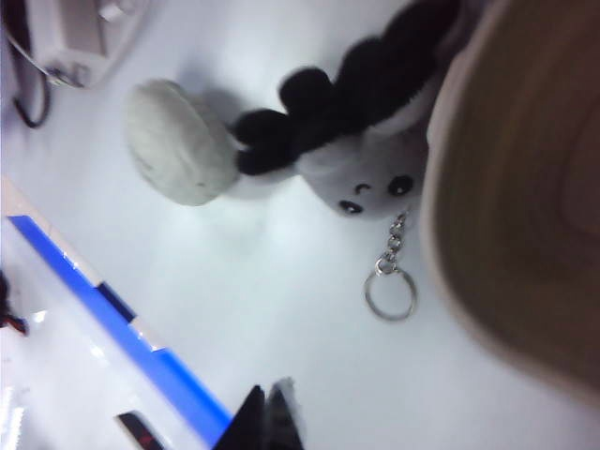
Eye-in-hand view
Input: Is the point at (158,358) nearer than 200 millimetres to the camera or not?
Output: Nope
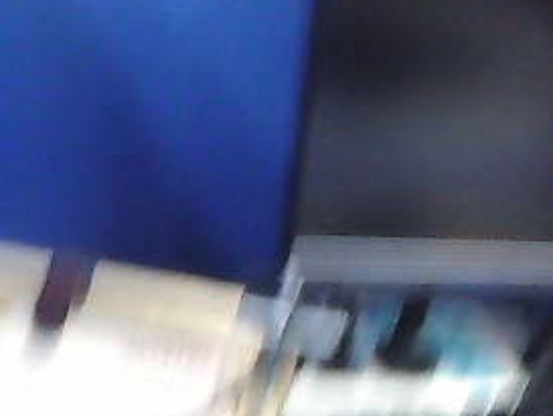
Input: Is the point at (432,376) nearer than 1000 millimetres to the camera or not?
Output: Yep
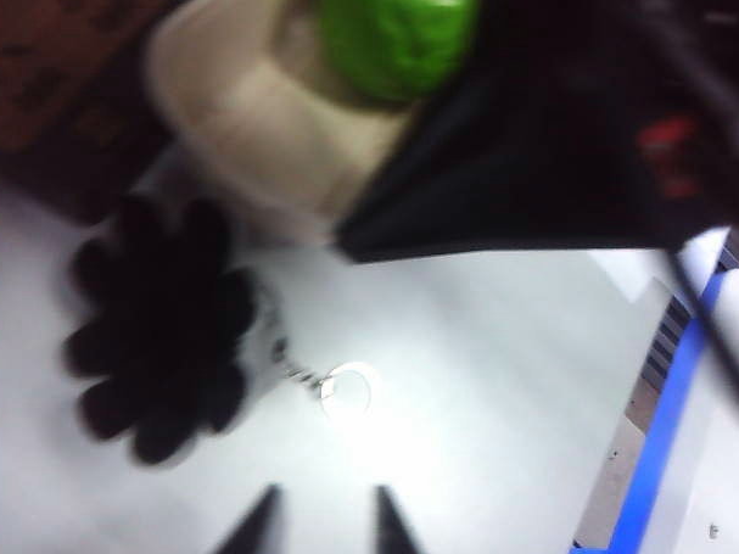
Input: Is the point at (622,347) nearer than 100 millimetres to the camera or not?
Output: Nope
